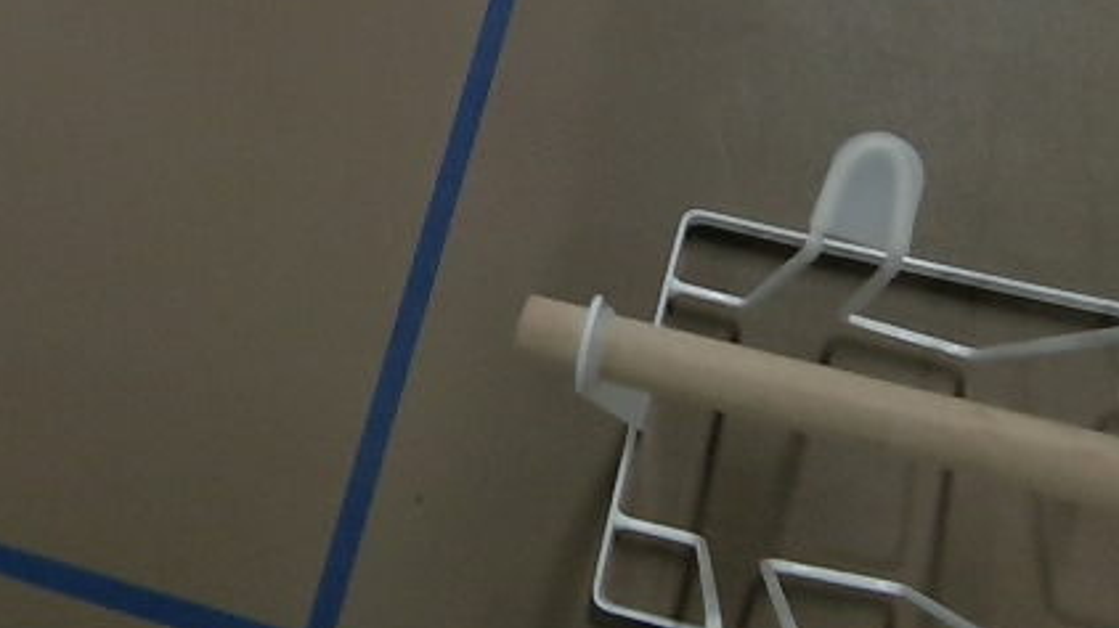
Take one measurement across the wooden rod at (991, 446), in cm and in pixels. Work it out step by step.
Real span ≈ 1.2 cm
Endpoints: (985, 473), (1000, 409)
Span in pixels = √((1000 − 985)² + (473 − 409)²) = 66 px
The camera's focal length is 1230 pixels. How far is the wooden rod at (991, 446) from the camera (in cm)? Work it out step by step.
Depth = focal length × real span ÷ span in pixels = 1230 × 1.2 ÷ 66 = 22.4 cm
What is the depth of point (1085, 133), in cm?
40.7
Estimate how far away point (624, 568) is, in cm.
39.1
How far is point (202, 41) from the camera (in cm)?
47.3
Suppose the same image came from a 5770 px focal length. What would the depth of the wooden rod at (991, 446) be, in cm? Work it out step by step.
Depth = focal length × real span ÷ span in pixels = 5770 × 1.2 ÷ 66 = 104.9 cm
